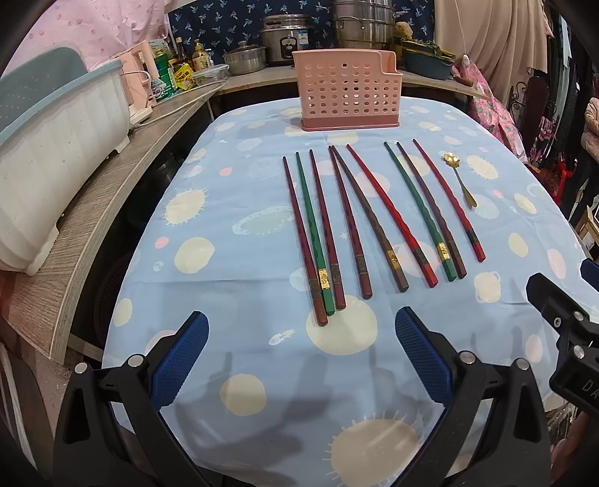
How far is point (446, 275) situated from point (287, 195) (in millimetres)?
192

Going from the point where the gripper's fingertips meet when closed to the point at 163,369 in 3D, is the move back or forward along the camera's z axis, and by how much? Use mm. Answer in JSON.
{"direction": "back", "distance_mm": 67}

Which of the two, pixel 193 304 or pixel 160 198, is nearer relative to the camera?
pixel 193 304

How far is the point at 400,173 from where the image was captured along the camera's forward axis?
27.3 cm

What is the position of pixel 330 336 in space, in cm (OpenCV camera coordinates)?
(2.2, 7.0, 16.2)

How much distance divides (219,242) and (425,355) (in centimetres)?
21.2

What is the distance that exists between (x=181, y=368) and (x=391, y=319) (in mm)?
149

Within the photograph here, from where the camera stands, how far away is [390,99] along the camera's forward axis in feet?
1.076

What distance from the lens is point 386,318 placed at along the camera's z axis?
16.4 centimetres

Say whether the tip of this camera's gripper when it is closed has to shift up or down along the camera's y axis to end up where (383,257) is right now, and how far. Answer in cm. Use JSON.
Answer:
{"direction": "up", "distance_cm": 2.2}

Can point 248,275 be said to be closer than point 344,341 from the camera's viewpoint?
No

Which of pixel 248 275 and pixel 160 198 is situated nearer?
pixel 248 275

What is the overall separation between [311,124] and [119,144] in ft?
1.220

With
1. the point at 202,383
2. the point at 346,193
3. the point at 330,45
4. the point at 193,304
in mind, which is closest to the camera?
the point at 202,383

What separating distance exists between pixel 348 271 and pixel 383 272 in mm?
31

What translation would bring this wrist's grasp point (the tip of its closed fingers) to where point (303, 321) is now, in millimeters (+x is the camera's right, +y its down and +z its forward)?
(2, 26, 41)

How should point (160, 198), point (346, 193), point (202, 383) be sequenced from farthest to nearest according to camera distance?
point (160, 198)
point (346, 193)
point (202, 383)

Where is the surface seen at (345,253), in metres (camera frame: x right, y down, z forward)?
(0.041, 0.009, 0.207)

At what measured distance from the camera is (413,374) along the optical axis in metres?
0.133

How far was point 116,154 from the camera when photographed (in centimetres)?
31.6

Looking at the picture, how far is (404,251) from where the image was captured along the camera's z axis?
0.659 feet

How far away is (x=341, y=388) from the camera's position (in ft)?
0.443

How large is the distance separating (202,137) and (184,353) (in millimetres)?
467

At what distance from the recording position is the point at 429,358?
0.234 feet

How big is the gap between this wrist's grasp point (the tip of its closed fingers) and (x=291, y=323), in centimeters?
5.0

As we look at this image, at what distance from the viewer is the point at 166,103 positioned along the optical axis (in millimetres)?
525

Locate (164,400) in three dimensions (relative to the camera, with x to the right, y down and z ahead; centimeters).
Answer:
(-4.9, 5.7, 5.8)
